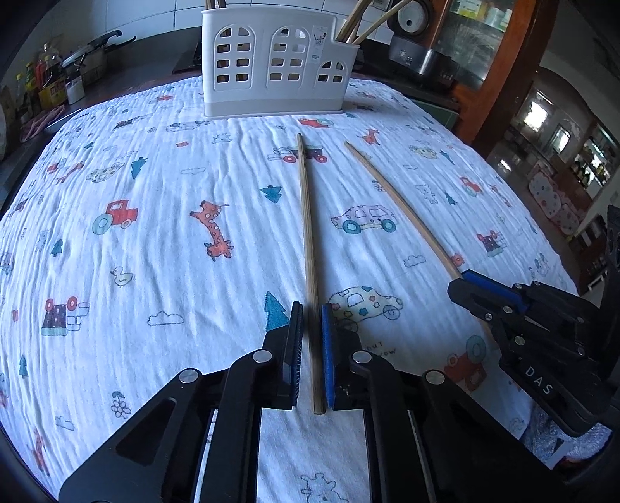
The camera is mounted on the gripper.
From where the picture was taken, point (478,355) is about 0.126 metres away.
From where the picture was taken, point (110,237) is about 0.129 metres away.
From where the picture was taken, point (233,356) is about 0.108 metres away.
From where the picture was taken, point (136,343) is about 0.098 metres away.
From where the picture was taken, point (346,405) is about 0.068 metres away.
